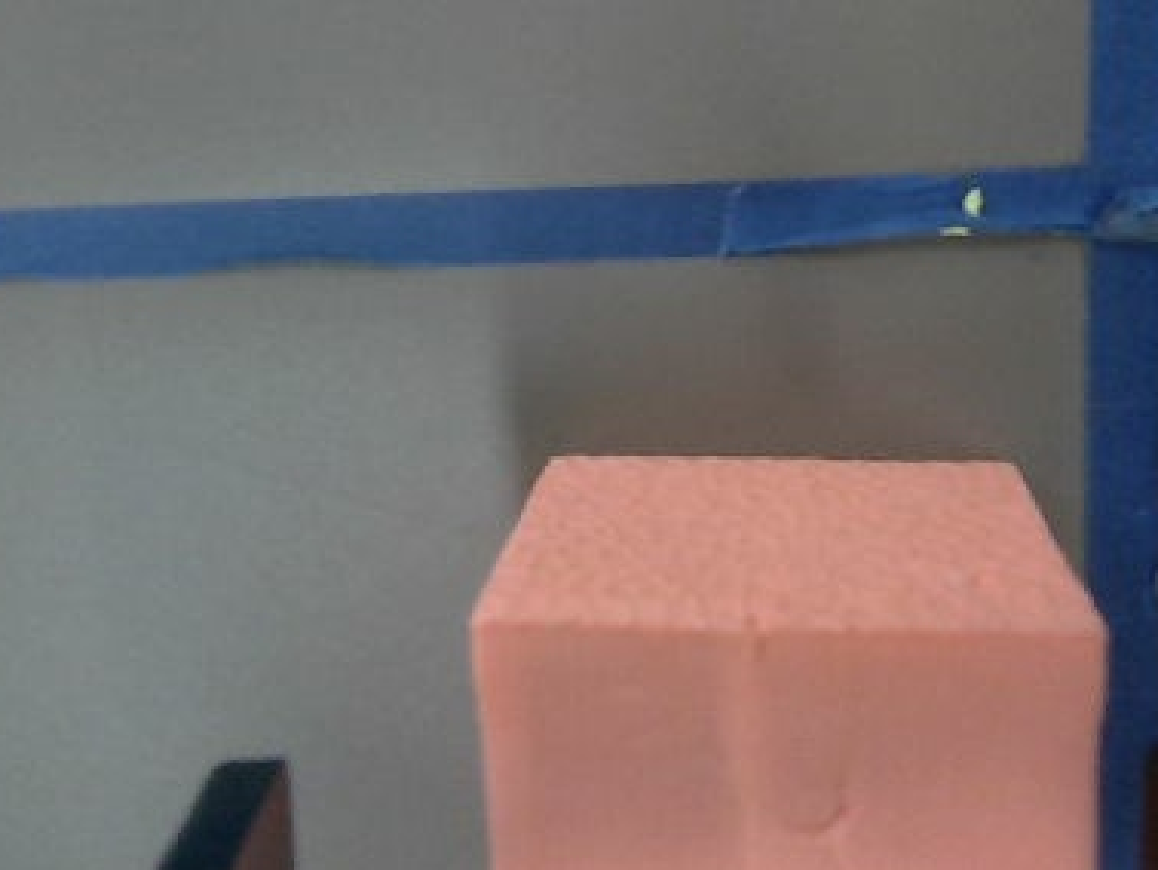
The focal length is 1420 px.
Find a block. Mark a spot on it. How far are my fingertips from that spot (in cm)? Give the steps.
Where the fingertips would meet: pixel (706, 787), depth ≈ 16.0 cm
Block: pixel (794, 690), depth ≈ 13.2 cm
Forward = object depth - fingertip depth = 13.2 - 16.0 = -2.8 cm
Right of the fingertips ≈ 0.6 cm
Down from the fingertips ≈ -1.9 cm
Straight-line distance = √(forward² + right² + down²) = √((-2.8)² + 0.6² + (-1.9)²) = 3.4 cm
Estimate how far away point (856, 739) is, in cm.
13.2
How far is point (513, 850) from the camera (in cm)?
14.0
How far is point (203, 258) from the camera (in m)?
0.202
